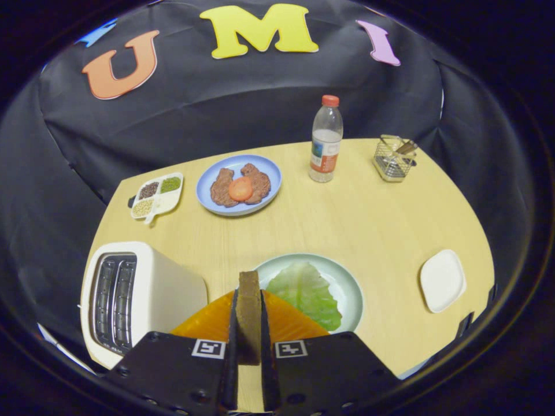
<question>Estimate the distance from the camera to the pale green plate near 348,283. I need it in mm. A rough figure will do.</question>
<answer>264</answer>
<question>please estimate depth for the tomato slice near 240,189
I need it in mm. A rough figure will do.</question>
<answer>408</answer>
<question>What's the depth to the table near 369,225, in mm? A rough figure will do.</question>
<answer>358</answer>
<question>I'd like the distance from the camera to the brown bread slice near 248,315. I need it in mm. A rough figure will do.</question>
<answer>98</answer>
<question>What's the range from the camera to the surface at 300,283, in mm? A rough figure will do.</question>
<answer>258</answer>
